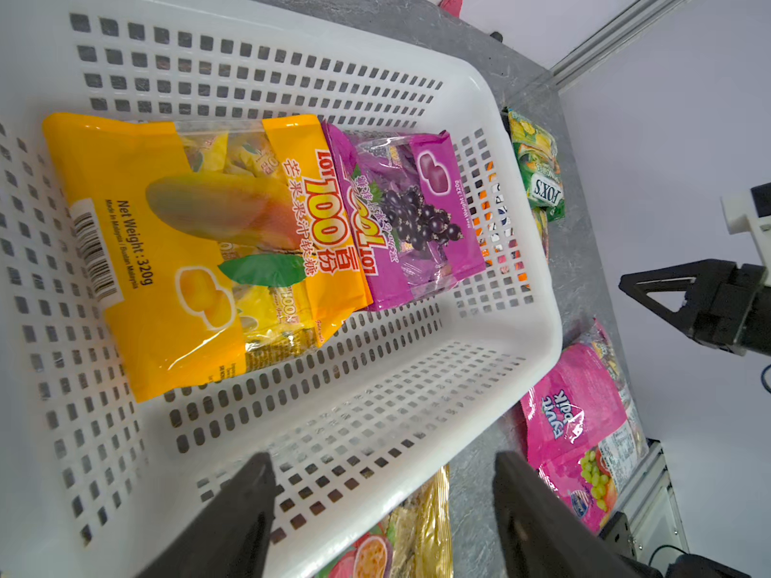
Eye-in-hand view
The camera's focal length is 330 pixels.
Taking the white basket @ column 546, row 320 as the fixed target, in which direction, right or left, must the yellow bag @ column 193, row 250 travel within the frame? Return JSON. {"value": "right"}
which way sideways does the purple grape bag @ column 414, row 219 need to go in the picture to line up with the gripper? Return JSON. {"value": "left"}
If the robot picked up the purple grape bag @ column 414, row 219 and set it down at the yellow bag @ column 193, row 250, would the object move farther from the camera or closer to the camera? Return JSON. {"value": "closer"}
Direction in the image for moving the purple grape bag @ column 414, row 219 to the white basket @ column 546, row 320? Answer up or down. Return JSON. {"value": "down"}
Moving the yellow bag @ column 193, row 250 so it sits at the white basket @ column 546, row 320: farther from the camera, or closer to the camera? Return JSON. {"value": "farther"}
